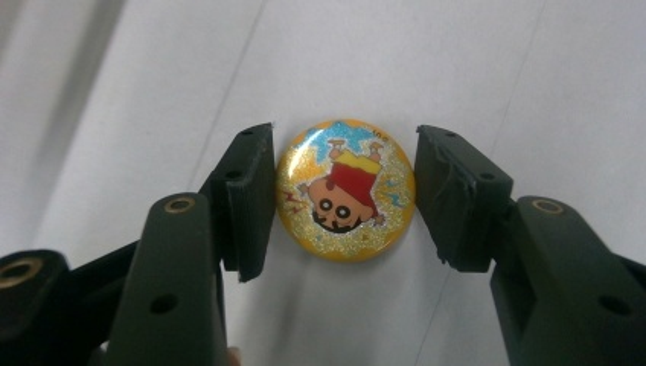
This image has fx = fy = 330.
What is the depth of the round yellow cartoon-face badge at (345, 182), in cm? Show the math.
Actual span: about 4.1 cm
Opposite edges: (345, 119), (345, 260)
Span in pixels = 260 - 119 = 141 px
Distance from the camera = focal length * actual span / span in pixels = 330 * 4.1 / 141 = 9.6 cm
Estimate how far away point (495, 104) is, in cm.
11.1
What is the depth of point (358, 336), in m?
0.109
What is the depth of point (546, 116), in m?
0.110
